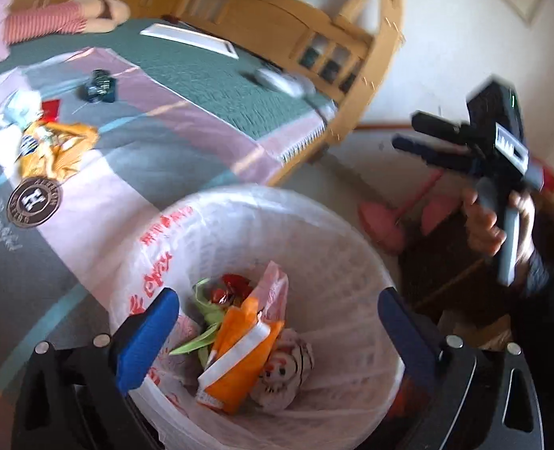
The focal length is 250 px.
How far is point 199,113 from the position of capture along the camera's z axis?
0.46m

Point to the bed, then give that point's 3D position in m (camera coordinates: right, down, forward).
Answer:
(192, 73), at (-0.255, -0.453, 0.601)

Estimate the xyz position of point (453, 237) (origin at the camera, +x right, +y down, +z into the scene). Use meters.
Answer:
(0.823, 0.064, 0.927)

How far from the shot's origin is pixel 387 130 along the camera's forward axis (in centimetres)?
121.9

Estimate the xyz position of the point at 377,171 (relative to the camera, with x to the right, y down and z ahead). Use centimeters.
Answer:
(61.5, -32.6, 138.4)

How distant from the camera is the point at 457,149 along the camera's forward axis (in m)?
0.21

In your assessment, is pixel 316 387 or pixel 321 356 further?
pixel 321 356

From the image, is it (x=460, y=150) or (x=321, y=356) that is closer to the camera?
(x=460, y=150)

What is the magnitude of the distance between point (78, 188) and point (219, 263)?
204 mm

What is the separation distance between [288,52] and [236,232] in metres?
1.29

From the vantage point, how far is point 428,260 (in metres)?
1.03

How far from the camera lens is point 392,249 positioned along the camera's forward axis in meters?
1.21

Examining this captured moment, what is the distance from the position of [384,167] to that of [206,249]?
4.452ft

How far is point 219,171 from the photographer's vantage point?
36.9 cm

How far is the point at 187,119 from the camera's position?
0.42 m

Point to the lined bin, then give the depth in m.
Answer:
(327, 220), 0.283 m

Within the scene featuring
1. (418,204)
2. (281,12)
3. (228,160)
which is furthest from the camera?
(418,204)

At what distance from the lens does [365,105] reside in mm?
774

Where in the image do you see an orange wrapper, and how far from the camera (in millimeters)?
(239,360), 224 millimeters

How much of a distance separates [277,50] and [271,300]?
4.498 ft
